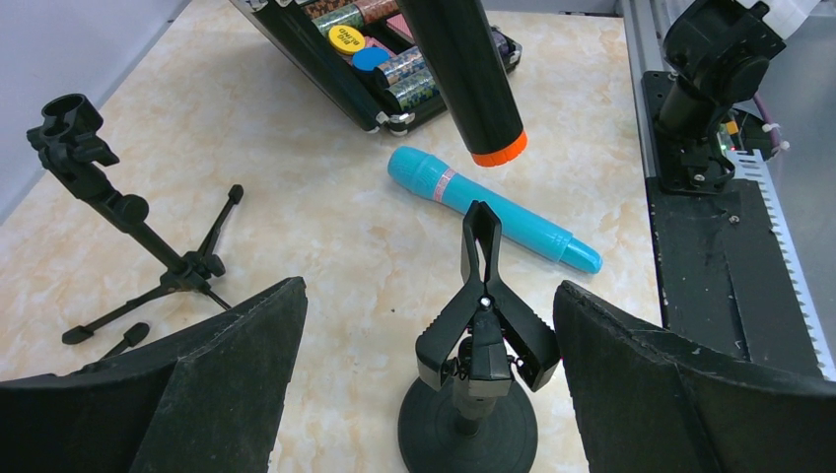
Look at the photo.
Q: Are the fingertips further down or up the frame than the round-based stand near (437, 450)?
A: Up
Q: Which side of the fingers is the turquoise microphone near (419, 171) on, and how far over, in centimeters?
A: 0.6cm left
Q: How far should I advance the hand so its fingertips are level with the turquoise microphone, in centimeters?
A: 25.4cm
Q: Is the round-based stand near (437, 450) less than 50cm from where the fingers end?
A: Yes
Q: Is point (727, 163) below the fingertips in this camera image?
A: No
